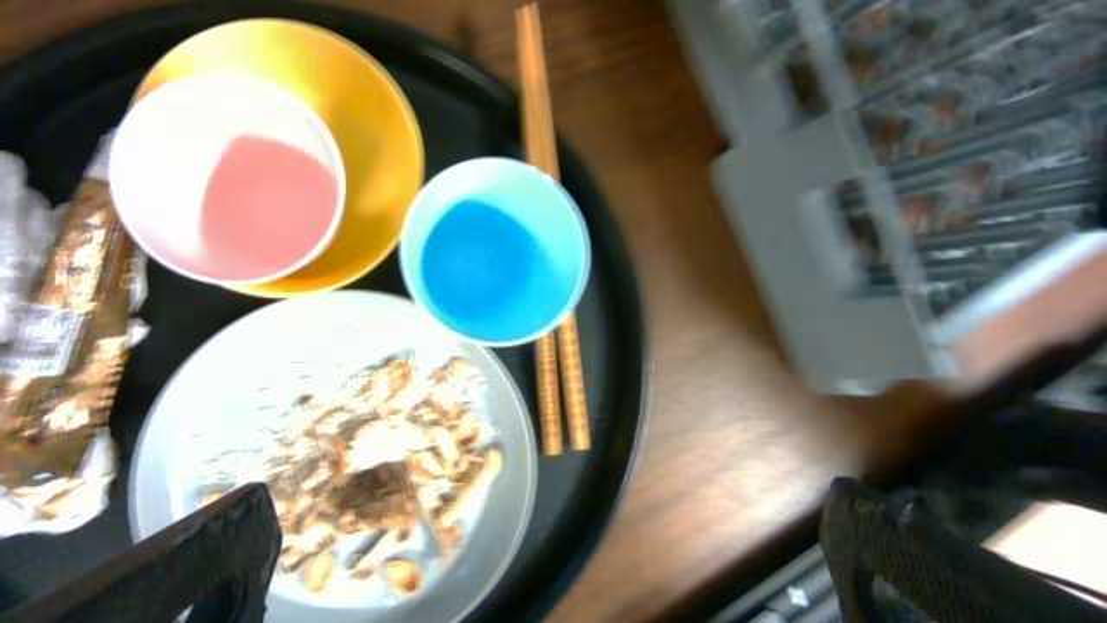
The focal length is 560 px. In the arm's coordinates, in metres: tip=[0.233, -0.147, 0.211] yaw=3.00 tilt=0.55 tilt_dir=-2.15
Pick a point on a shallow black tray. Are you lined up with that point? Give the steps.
Shallow black tray: pixel (66, 87)
Spot straight below the gripper: (450, 390)
Gap right in the picture ≈ -0.177 m
Gap up in the picture ≈ 0.140 m
Picture right, in the arm's axes = (cos(yaw), sin(yaw)) = (cos(3.00), sin(3.00)) = (-0.990, 0.141)
Picture up, in the arm's axes = (-sin(yaw), cos(yaw)) = (-0.141, -0.990)
Move = gap right * picture right + gap up * picture up = -0.177 * (-0.990, 0.141) + 0.140 * (-0.141, -0.990) = (0.155, -0.164) m
Goal = tip + move = (0.233, -0.147) + (0.155, -0.164) = (0.388, -0.311) m
Length of the move = sqrt(0.155^2 + (-0.164)^2) = 0.226 m
Lined up (within 0.02 m)? 0.226 >= 0.02, so no
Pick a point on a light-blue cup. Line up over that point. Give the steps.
Light-blue cup: pixel (493, 234)
Spot straight below the gripper: (450, 390)
Gap right in the picture ≈ 0.021 m
Gap up in the picture ≈ 0.084 m
Picture right, in the arm's axes = (cos(yaw), sin(yaw)) = (cos(3.00), sin(3.00)) = (-0.990, 0.141)
Picture up, in the arm's axes = (-sin(yaw), cos(yaw)) = (-0.141, -0.990)
Move = gap right * picture right + gap up * picture up = 0.021 * (-0.990, 0.141) + 0.084 * (-0.141, -0.990) = (-0.033, -0.080) m
Goal = tip + move = (0.233, -0.147) + (-0.033, -0.080) = (0.200, -0.227) m
Length of the move = sqrt((-0.033)^2 + (-0.080)^2) = 0.087 m
Already lined up (within 0.02 m)? 0.087 >= 0.02, so no
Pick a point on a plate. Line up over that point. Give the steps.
Plate: pixel (308, 338)
Spot straight below the gripper: (450, 390)
Gap right in the picture ≈ -0.071 m
Gap up in the picture ≈ 0.027 m
Picture right, in the arm's axes = (cos(yaw), sin(yaw)) = (cos(3.00), sin(3.00)) = (-0.990, 0.141)
Picture up, in the arm's axes = (-sin(yaw), cos(yaw)) = (-0.141, -0.990)
Move = gap right * picture right + gap up * picture up = -0.071 * (-0.990, 0.141) + 0.027 * (-0.141, -0.990) = (0.066, -0.037) m
Goal = tip + move = (0.233, -0.147) + (0.066, -0.037) = (0.299, -0.184) m
Length of the move = sqrt(0.066^2 + (-0.037)^2) = 0.076 m
Already lined up (within 0.02 m)? 0.076 >= 0.02, so no
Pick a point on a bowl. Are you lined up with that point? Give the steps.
Bowl: pixel (225, 158)
Spot straight below the gripper: (450, 390)
Gap right in the picture ≈ -0.103 m
Gap up in the picture ≈ 0.107 m
Picture right, in the arm's axes = (cos(yaw), sin(yaw)) = (cos(3.00), sin(3.00)) = (-0.990, 0.141)
Picture up, in the arm's axes = (-sin(yaw), cos(yaw)) = (-0.141, -0.990)
Move = gap right * picture right + gap up * picture up = -0.103 * (-0.990, 0.141) + 0.107 * (-0.141, -0.990) = (0.087, -0.120) m
Goal = tip + move = (0.233, -0.147) + (0.087, -0.120) = (0.320, -0.267) m
Length of the move = sqrt(0.087^2 + (-0.120)^2) = 0.148 m
Lined up (within 0.02 m)? 0.148 >= 0.02, so no
